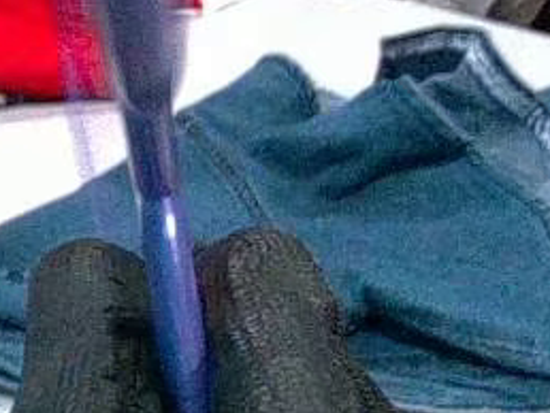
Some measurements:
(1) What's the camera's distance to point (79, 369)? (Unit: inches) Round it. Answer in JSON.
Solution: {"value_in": 3}
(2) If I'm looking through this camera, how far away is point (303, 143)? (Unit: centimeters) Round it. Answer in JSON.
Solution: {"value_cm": 44}
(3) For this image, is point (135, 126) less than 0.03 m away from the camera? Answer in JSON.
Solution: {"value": false}
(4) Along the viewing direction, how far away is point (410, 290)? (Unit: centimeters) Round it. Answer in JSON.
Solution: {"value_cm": 35}
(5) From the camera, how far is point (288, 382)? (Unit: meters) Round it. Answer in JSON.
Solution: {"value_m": 0.07}
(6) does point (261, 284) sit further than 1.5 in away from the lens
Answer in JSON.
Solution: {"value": true}
